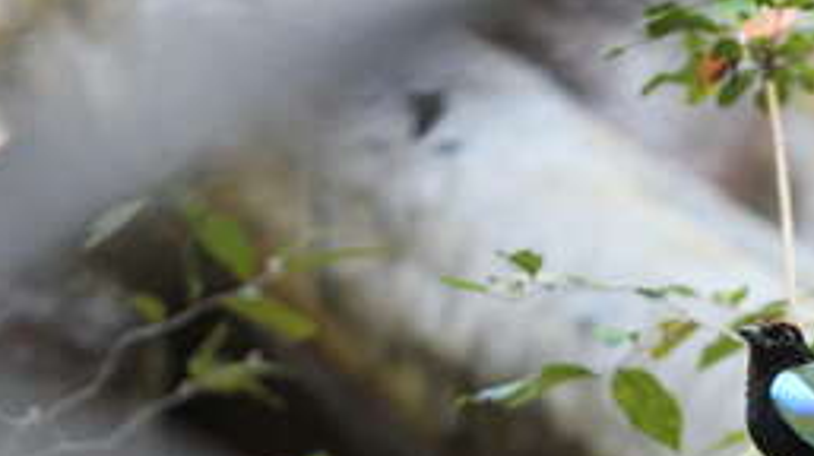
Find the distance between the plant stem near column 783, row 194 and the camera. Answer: 221.3 cm
